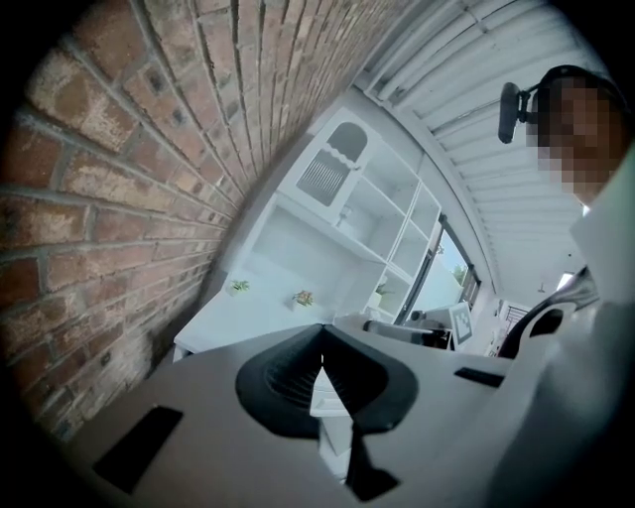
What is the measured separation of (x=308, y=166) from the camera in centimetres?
62.5

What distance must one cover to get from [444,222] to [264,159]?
2.417 meters

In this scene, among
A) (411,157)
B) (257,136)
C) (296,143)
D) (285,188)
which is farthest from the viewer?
(411,157)

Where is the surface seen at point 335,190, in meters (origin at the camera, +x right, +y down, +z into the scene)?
(0.080, -0.300, 0.677)

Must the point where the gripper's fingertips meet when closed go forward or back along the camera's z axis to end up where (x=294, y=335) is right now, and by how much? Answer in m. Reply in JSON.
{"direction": "back", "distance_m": 0.022}

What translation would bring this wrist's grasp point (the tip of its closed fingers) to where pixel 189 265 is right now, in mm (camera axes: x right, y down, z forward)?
(-473, -10, 327)

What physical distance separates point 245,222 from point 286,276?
1.375 ft

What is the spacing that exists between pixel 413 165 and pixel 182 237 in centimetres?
183.9

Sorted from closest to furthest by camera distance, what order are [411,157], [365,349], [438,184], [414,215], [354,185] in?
1. [365,349]
2. [354,185]
3. [414,215]
4. [411,157]
5. [438,184]

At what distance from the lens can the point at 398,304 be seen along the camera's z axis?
2.885 feet

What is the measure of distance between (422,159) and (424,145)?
0.155 m

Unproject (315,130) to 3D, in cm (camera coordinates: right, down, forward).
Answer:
(-3.0, -91.4, 93.1)

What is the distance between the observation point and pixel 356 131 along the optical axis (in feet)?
2.255

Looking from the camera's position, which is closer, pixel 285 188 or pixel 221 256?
pixel 285 188

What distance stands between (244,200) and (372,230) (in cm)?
84.0

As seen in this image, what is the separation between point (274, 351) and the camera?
0.068 m

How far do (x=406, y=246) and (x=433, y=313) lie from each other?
38.86 inches

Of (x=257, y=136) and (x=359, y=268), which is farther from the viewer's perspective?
(x=359, y=268)

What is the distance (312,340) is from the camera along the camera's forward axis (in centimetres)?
9.3

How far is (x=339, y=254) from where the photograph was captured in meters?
1.005

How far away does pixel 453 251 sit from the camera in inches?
79.83

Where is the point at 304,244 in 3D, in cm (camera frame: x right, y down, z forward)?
(-9.4, -5.5, 93.7)

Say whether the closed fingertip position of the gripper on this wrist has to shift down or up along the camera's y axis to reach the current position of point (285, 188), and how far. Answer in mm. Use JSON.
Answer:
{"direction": "up", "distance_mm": 335}

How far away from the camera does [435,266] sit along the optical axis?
1855 mm

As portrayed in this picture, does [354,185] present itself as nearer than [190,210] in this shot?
No

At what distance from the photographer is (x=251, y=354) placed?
64 millimetres

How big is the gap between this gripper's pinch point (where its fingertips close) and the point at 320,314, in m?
0.916
